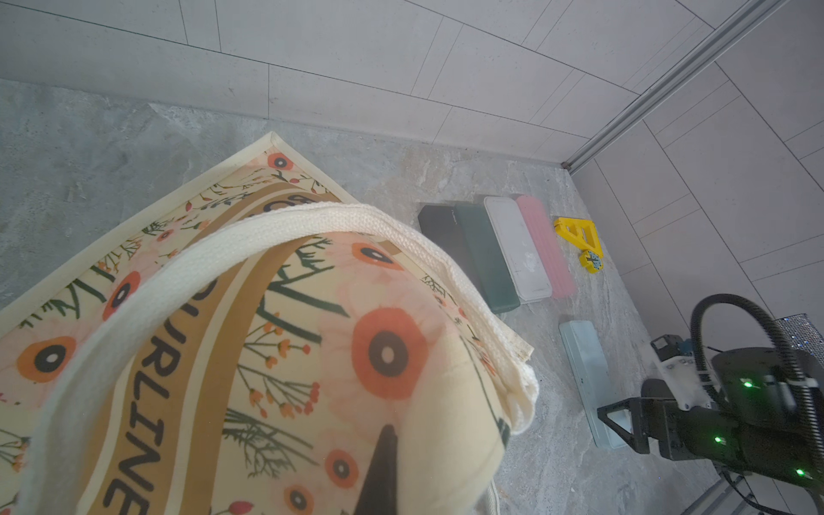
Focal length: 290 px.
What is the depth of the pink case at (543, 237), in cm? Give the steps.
Actual size ~ 21.8 cm
Edges: (527, 195), (566, 296)
Apparent size = sqrt((566 - 527)**2 + (296 - 195)**2) = 108 px
Depth = focal length * actual size / apparent size = 290 * 21.8 / 108 = 58.5 cm
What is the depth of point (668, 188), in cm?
64.5
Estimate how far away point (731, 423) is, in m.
0.328
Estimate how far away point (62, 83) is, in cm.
36.0
